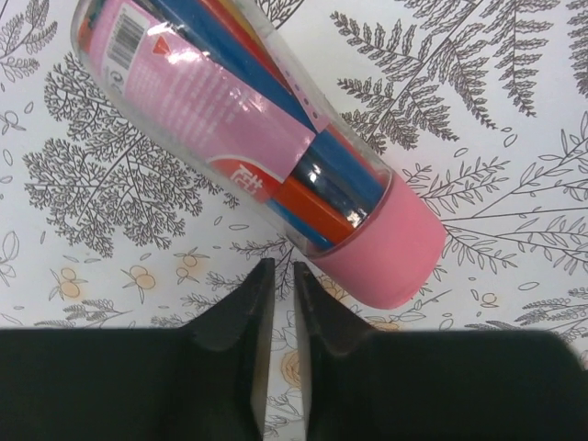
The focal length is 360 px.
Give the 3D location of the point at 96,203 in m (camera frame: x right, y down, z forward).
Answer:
(-0.088, -0.009, 0.166)

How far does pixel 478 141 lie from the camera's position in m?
0.131

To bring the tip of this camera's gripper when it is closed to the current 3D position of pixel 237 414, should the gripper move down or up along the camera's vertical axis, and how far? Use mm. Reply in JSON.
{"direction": "down", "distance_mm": 20}

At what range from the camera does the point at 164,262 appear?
0.583 ft

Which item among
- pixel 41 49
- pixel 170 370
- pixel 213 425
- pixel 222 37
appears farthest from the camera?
pixel 41 49

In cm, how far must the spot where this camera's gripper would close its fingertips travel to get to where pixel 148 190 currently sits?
6.9

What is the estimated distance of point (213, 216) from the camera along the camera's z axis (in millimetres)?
161

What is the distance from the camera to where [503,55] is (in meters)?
0.117

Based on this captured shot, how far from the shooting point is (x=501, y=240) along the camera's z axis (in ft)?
0.485

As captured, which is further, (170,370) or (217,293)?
(217,293)

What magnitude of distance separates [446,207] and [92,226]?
0.528ft

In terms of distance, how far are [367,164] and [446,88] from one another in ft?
0.148

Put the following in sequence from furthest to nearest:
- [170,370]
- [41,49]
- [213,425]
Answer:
[41,49] → [213,425] → [170,370]

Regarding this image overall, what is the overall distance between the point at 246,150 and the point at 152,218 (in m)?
0.087

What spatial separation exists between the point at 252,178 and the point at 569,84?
110mm

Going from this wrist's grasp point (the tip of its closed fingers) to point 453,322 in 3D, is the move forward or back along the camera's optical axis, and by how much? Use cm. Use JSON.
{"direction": "forward", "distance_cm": 2.2}

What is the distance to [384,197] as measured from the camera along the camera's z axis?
0.352ft

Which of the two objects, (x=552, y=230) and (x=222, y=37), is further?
(x=552, y=230)

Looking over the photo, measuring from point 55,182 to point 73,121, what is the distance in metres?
0.033

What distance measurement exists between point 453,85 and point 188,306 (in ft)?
0.514

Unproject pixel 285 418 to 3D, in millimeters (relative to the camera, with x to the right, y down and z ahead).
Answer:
(-1, 122, 225)

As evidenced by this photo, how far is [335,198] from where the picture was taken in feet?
0.345

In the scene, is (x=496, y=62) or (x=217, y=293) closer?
(x=496, y=62)

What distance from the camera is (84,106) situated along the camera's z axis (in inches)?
5.68

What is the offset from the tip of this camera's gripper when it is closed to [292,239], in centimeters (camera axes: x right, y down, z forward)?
(0.3, -1.3, -2.7)

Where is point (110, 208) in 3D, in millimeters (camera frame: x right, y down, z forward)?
(-82, -7, 167)

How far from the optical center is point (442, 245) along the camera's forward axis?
0.116m
